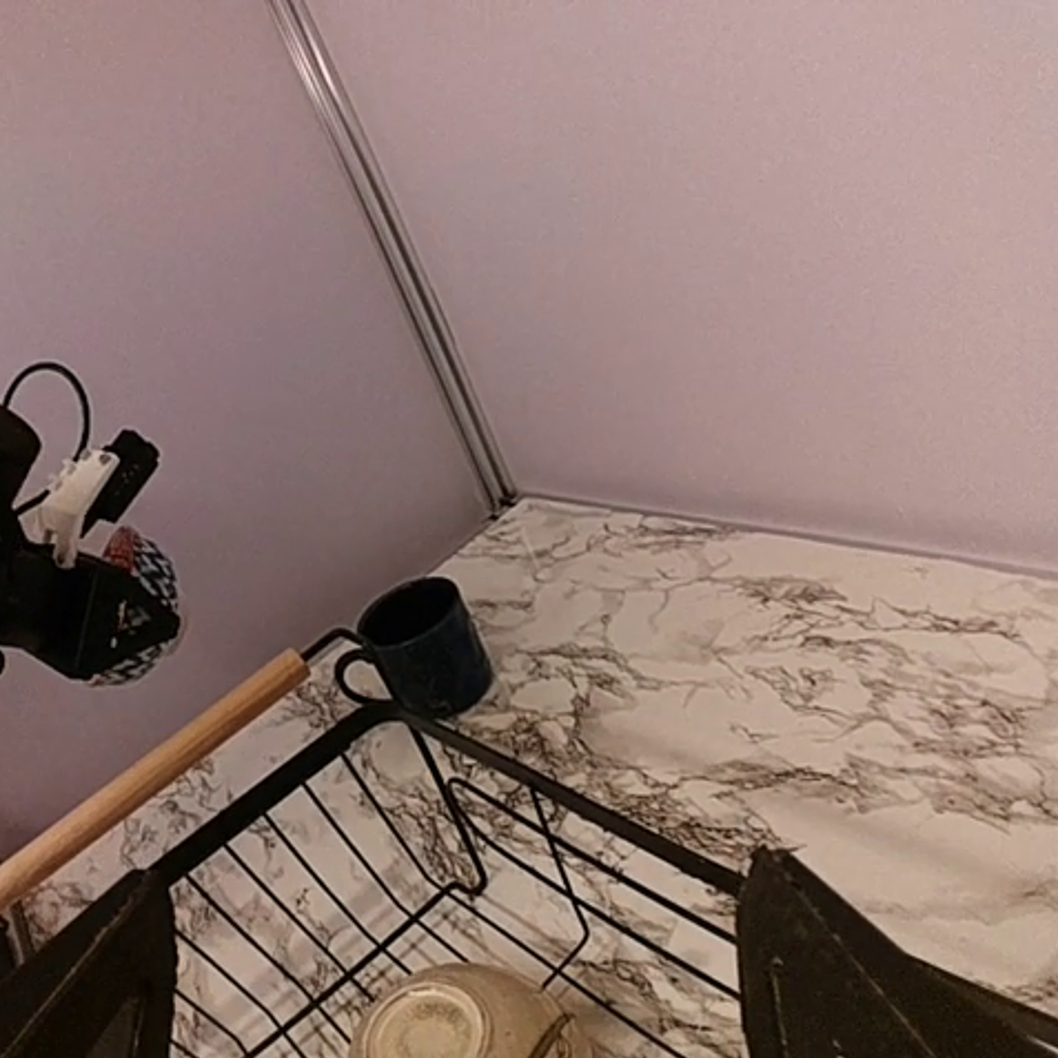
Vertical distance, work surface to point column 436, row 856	0.0 cm.
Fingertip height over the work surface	29.6 cm.
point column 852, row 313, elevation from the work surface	19.3 cm.
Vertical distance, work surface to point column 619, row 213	29.5 cm.
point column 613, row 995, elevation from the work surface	0.0 cm.
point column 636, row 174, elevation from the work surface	32.4 cm.
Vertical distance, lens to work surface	37.8 cm.
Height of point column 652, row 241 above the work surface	26.6 cm.
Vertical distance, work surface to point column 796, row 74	37.0 cm.
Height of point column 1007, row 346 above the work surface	16.8 cm.
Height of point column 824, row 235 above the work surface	25.3 cm.
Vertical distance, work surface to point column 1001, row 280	21.5 cm.
